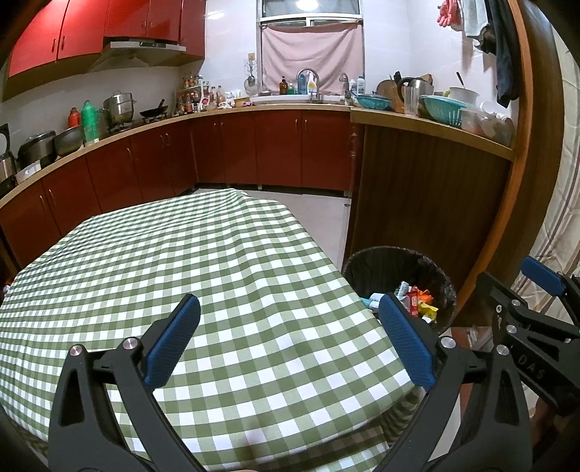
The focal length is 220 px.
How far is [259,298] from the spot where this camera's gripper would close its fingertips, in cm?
12.8

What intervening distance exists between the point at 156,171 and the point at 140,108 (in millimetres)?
805

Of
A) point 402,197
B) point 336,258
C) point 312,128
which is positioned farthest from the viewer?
point 312,128

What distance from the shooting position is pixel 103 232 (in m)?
0.404

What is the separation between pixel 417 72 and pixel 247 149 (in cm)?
166.2

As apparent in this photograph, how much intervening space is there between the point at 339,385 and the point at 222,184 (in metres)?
2.143

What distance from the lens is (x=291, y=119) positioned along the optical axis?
156.5 centimetres

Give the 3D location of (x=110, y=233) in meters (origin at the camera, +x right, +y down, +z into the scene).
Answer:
(-0.422, -0.005, 0.400)

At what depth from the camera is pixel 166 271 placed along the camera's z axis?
0.955 feet

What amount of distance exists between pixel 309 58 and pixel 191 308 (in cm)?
244.1

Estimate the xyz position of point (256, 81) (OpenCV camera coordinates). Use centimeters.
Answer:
(-35.1, -158.7, 190.5)

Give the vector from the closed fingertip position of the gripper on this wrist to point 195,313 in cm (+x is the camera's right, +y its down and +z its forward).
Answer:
(-4.7, 0.4, -3.0)

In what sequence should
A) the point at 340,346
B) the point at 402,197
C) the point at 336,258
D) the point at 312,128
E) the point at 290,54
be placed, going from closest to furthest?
1. the point at 340,346
2. the point at 402,197
3. the point at 336,258
4. the point at 312,128
5. the point at 290,54

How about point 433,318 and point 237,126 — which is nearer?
point 433,318

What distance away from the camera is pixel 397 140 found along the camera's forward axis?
53.8 cm

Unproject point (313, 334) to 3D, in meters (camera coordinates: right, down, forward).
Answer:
(0.022, 0.099, 0.210)

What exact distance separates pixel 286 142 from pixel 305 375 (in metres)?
1.736

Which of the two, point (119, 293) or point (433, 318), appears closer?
point (119, 293)

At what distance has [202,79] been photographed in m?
1.862

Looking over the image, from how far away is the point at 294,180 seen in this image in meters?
1.859

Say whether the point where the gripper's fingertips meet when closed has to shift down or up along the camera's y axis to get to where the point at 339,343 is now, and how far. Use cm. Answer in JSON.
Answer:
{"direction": "down", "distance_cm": 7.2}

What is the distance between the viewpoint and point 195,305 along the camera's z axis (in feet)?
0.334

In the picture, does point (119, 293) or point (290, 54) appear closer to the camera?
point (119, 293)

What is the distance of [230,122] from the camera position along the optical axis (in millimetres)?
1668

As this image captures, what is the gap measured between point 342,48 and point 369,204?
197.9 centimetres

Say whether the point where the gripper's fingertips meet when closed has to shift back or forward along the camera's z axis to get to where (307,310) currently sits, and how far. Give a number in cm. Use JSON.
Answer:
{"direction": "forward", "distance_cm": 10.6}

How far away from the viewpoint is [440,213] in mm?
612
